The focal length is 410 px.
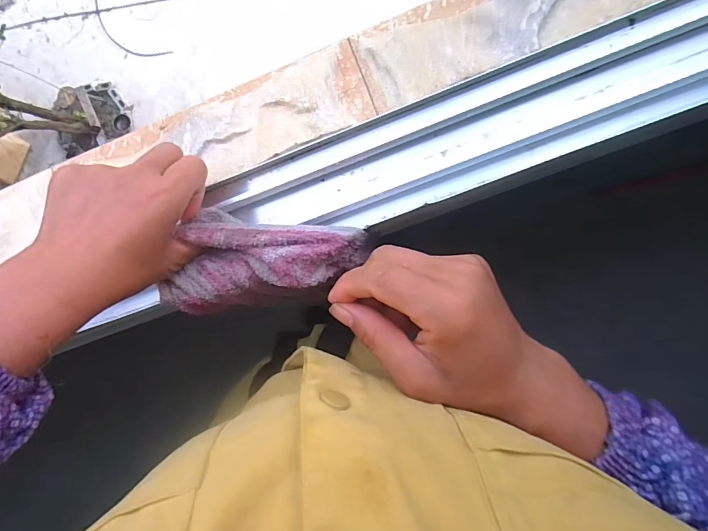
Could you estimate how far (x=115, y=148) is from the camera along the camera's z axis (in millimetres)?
319

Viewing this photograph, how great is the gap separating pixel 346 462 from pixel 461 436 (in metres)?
0.058

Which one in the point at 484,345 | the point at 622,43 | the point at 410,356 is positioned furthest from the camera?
the point at 622,43

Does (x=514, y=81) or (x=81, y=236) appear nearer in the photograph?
(x=81, y=236)

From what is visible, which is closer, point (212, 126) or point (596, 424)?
point (596, 424)

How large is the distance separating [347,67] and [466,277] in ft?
0.626

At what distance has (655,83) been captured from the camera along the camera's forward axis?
271 millimetres

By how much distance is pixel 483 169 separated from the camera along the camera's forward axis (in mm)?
287

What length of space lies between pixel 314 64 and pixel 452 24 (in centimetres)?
10.3

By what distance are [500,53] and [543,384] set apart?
0.712 feet

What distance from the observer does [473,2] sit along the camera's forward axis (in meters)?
0.291

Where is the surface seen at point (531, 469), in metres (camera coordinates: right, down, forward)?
(0.074, 0.086, 0.191)

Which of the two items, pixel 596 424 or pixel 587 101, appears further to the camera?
pixel 587 101

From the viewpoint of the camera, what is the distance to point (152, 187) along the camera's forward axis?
0.223 metres

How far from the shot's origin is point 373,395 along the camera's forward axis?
0.721 feet

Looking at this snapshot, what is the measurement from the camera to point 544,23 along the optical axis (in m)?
0.282

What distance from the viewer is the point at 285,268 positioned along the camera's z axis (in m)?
0.268

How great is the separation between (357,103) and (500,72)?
0.101 m

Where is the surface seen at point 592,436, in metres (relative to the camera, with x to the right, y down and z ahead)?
(0.124, 0.089, 0.239)

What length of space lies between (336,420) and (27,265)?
182mm

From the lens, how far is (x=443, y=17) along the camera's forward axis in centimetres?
29.3

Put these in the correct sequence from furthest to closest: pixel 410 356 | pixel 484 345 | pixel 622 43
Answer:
pixel 622 43
pixel 410 356
pixel 484 345

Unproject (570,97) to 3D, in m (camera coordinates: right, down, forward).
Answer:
(0.144, -0.115, 0.284)
